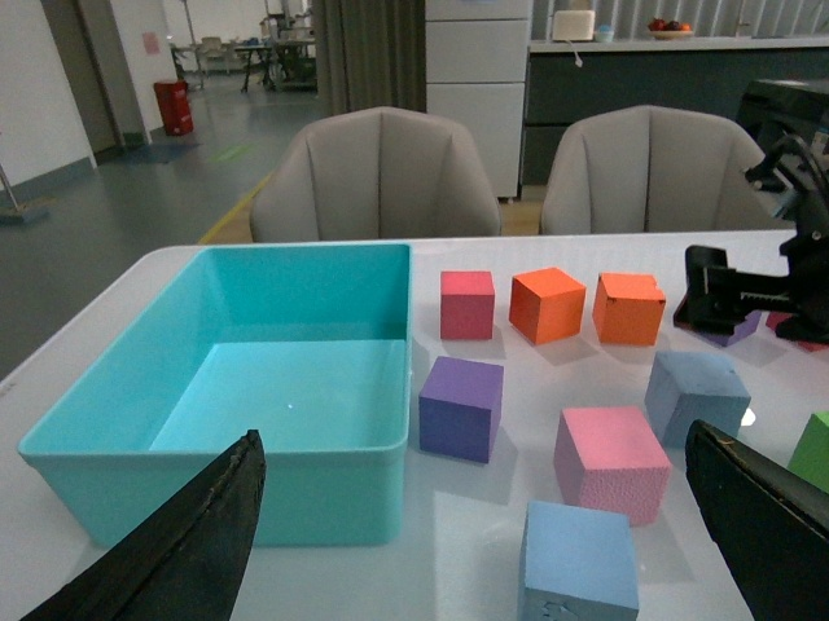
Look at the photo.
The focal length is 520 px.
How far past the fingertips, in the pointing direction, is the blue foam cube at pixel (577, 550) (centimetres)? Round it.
Approx. 11 centimetres.
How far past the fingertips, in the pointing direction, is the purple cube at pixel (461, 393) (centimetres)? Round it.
Approx. 24 centimetres.
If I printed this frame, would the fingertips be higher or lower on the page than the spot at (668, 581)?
The fingertips are higher in the frame.
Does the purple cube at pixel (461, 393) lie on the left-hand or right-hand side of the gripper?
For the purple cube at pixel (461, 393), it's right.
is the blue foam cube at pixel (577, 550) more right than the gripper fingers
Yes.
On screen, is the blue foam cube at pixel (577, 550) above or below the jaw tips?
In the picture, the blue foam cube at pixel (577, 550) is below the jaw tips.
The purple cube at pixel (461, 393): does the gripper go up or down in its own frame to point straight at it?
In the gripper's own frame, pointing straight at the purple cube at pixel (461, 393) requires the gripper to move down.
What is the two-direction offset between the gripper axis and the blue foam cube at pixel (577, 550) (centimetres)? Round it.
Move the gripper 8 centimetres right and 19 centimetres down.
